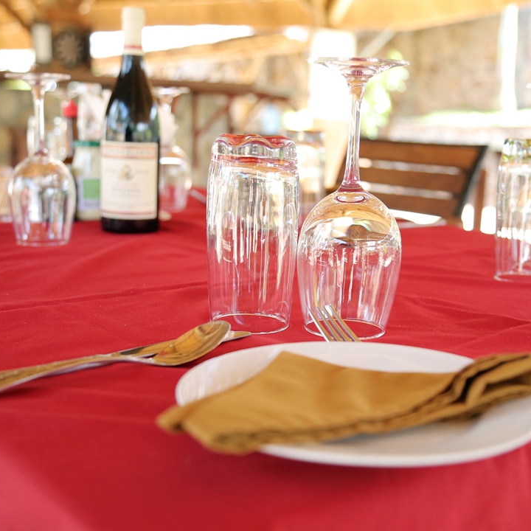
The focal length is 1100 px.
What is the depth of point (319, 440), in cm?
53.5
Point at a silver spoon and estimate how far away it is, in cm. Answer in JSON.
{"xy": [166, 359], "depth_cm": 68.3}
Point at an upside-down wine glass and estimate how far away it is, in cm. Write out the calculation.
Location: (349, 231)
Endpoints: (357, 57), (357, 334)
Apparent size = 334 - 57 = 277 px
Physical size ≈ 19.8 cm
Depth = focal length × physical size / apparent size = 1100 × 19.8 / 277 = 78.6 cm
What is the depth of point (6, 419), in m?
0.589
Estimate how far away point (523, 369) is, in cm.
59.2
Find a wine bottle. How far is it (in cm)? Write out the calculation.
Location: (130, 142)
Endpoints: (129, 231), (133, 7)
Apparent size = √((133 - 129)² + (231 - 7)²) = 224 px
Physical size ≈ 24.8 cm
Depth = focal length × physical size / apparent size = 1100 × 24.8 / 224 = 121.8 cm
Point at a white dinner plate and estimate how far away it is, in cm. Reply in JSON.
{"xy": [395, 443], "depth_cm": 55.6}
